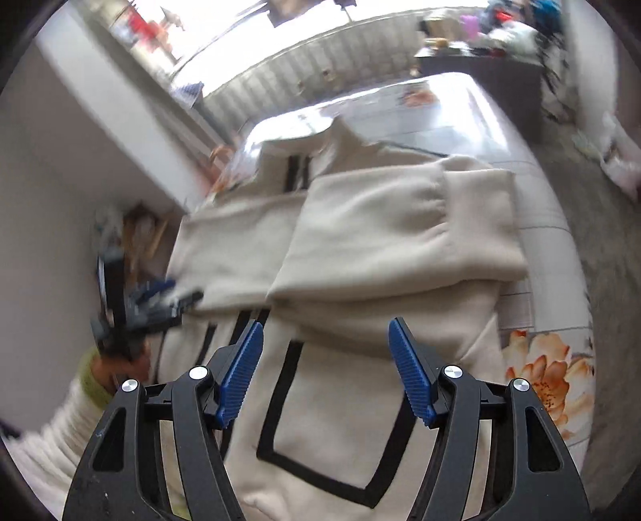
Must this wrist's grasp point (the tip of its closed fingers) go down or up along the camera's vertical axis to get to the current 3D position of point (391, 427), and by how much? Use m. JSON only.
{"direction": "down", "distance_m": 0.087}

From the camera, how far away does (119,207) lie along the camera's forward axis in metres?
0.881

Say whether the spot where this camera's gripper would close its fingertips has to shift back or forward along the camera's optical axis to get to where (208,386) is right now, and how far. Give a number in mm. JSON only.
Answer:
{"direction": "back", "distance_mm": 59}

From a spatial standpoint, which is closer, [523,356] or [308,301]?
[523,356]

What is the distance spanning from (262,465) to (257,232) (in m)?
0.290

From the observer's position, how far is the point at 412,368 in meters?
0.084

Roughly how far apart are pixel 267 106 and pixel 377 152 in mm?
2051

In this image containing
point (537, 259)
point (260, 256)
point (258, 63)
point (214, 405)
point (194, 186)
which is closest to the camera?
point (214, 405)

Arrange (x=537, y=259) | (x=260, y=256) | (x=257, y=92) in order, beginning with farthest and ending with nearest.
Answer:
(x=257, y=92) > (x=260, y=256) > (x=537, y=259)

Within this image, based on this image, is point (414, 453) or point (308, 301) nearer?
point (414, 453)

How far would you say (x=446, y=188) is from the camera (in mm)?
215

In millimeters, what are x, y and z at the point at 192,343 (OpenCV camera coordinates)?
(-179, 105, 280)

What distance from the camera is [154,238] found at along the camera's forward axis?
90.3 centimetres

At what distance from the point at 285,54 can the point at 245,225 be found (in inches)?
75.32

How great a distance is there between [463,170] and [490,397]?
0.796 feet

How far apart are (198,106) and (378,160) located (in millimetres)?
1426

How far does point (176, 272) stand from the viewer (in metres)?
0.378

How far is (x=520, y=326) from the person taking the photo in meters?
0.148

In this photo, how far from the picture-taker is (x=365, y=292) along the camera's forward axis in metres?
0.206

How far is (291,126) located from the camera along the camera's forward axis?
517 mm

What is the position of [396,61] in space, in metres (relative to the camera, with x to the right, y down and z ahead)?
(0.552, -1.613, 1.421)

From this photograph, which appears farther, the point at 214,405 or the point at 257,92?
the point at 257,92

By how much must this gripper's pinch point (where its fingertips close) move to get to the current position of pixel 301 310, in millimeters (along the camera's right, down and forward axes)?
(-25, 6, 95)

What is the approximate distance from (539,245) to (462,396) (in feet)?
0.638

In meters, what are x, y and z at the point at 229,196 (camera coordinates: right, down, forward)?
(-0.184, -0.128, 0.429)

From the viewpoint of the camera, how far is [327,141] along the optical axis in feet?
1.064

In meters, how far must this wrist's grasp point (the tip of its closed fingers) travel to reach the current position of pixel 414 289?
0.095
